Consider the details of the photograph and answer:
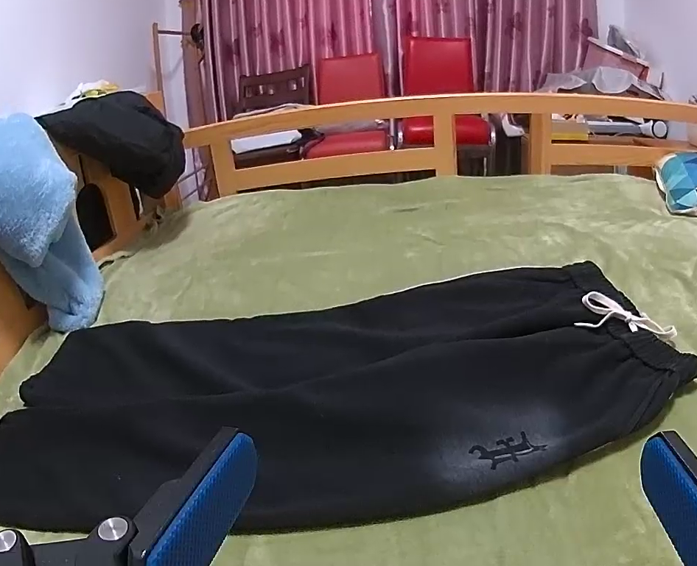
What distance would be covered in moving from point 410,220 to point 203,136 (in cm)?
72.4

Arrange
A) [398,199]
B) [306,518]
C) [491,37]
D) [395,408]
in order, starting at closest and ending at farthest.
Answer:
[306,518], [395,408], [398,199], [491,37]

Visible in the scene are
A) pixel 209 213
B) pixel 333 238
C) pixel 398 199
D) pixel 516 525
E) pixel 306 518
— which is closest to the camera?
pixel 516 525

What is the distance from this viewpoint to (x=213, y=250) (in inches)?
42.04

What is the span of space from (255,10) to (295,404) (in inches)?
102.73

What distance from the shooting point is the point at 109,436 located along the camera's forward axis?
0.497 m

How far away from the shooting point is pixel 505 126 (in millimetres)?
1991

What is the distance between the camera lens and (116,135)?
94.5cm

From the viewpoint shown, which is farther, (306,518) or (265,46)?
(265,46)

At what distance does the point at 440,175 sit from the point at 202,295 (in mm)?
764

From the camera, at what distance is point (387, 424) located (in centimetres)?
45.5

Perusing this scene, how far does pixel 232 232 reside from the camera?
3.797 feet

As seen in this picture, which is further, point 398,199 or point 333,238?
point 398,199

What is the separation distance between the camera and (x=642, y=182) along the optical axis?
3.676 feet

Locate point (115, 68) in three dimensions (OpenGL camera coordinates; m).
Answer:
(-1.275, 1.091, -1.960)

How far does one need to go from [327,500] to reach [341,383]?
140 mm

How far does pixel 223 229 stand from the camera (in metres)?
1.187

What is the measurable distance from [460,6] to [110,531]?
2734mm

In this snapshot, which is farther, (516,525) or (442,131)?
(442,131)

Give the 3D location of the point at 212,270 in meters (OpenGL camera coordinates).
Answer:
(-0.300, 0.028, -0.968)

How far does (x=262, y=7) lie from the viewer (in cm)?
233.0

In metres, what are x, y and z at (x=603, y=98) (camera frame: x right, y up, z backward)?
(0.707, 0.550, -1.088)

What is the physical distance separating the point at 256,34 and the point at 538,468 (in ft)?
8.967
